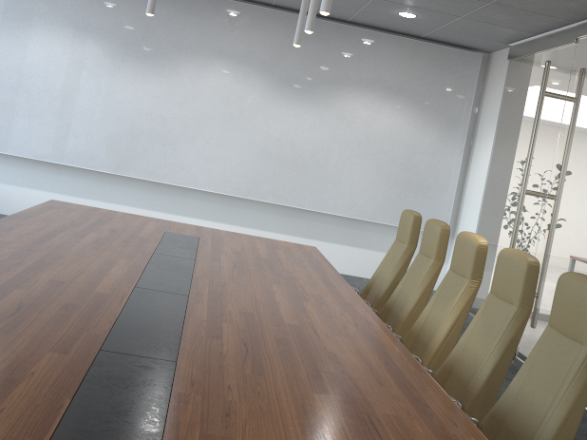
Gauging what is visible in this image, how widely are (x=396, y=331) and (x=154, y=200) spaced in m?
6.04

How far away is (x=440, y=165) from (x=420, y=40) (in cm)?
171

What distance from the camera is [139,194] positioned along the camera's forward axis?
11018 millimetres

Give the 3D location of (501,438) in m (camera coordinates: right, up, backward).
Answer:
(0.89, -0.93, -3.63)

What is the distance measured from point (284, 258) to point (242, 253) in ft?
1.16

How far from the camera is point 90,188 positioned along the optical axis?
36.0ft

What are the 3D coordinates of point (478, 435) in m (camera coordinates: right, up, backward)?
(0.60, -0.69, -2.75)

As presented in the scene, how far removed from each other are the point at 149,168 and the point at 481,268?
6.66 meters

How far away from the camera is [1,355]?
2.66 m

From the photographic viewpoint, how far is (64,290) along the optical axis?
3.76 metres

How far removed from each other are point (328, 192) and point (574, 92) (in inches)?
150

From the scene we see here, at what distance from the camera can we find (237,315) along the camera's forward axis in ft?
12.9

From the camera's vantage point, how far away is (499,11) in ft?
27.9

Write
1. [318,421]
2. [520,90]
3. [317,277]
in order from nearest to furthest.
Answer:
[318,421] → [317,277] → [520,90]

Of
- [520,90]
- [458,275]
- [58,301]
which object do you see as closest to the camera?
[58,301]

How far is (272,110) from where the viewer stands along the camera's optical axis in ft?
35.6

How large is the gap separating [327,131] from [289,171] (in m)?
0.72

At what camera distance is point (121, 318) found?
3.43 meters

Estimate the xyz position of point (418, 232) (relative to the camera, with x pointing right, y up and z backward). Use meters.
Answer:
(0.96, -0.09, -6.48)

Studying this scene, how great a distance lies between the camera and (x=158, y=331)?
3338 mm

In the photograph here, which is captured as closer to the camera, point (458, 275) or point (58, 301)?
point (58, 301)

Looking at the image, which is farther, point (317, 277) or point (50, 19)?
point (50, 19)

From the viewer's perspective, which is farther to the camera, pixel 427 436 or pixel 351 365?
pixel 351 365
